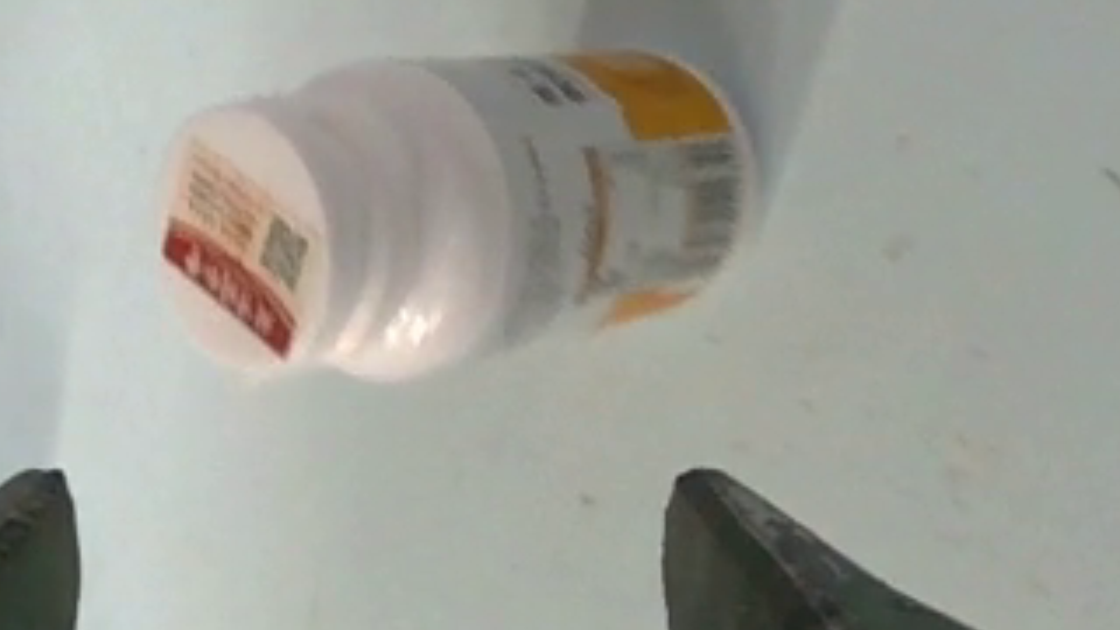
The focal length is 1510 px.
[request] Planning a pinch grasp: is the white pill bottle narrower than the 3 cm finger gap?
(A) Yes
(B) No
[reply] (B) No
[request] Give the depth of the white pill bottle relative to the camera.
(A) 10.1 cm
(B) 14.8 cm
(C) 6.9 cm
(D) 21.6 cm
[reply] (D) 21.6 cm
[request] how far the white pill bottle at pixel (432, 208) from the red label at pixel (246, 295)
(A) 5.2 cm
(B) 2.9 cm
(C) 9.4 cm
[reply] (B) 2.9 cm
